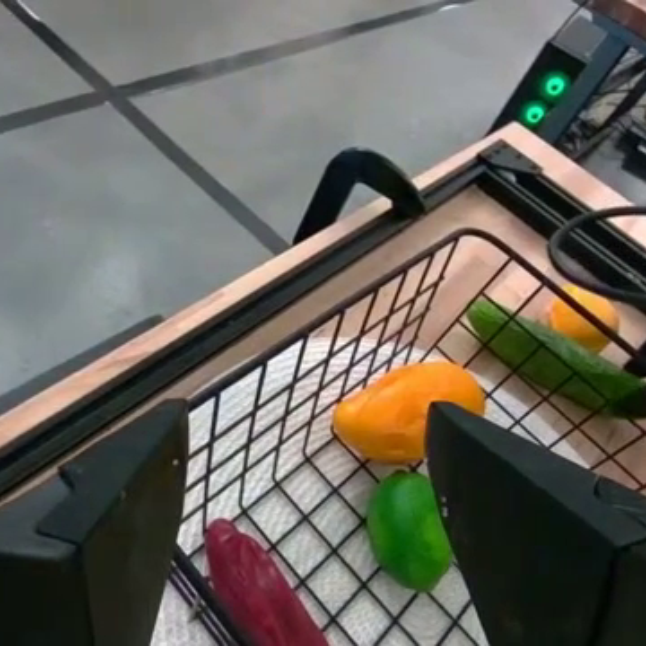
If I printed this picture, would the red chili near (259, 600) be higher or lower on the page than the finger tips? Lower.
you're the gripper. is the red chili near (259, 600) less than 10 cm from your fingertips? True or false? False.
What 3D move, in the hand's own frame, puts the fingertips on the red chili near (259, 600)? 1.4 cm to the left; 17.3 cm down; 13.0 cm forward.
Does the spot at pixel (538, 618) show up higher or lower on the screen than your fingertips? Lower.
